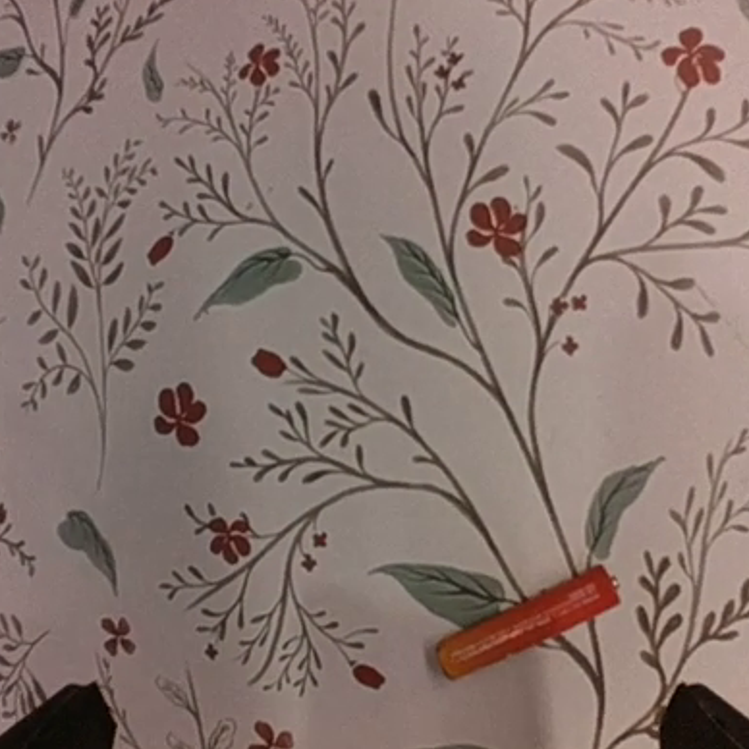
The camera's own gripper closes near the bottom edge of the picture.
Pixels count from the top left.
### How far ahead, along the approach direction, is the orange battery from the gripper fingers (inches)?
approx. 1.6 inches

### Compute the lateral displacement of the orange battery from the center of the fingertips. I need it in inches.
right by 1.3 inches

